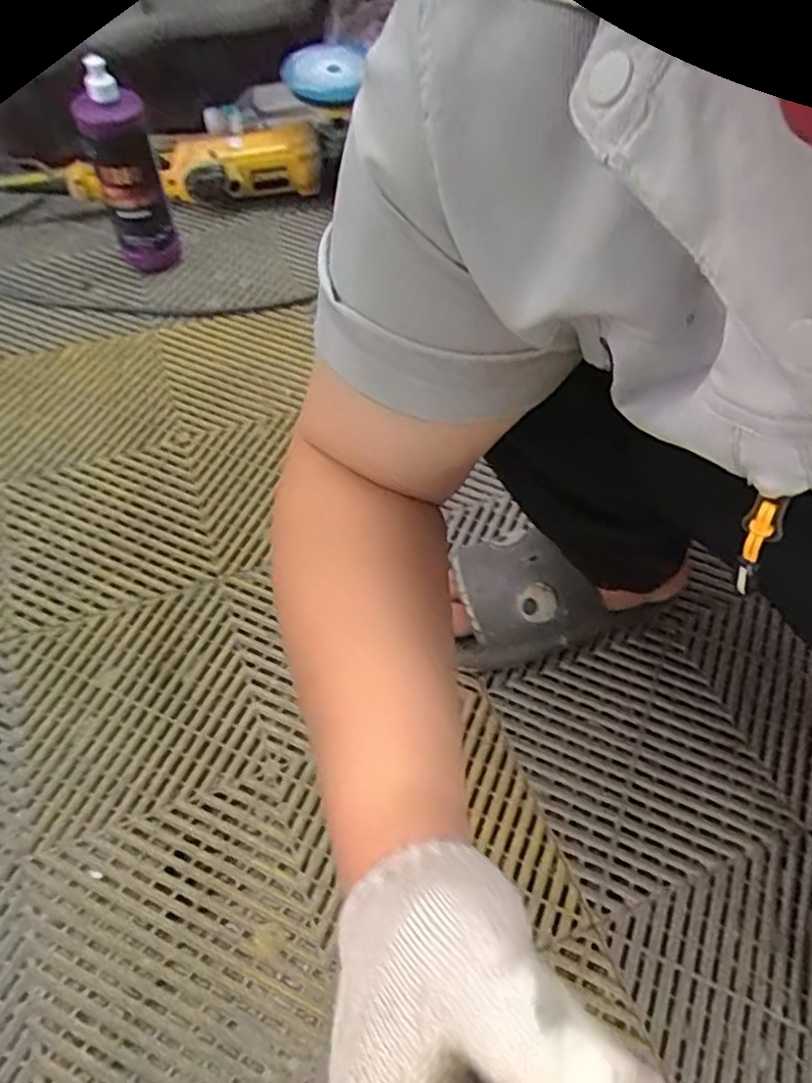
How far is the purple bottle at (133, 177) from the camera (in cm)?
82.3
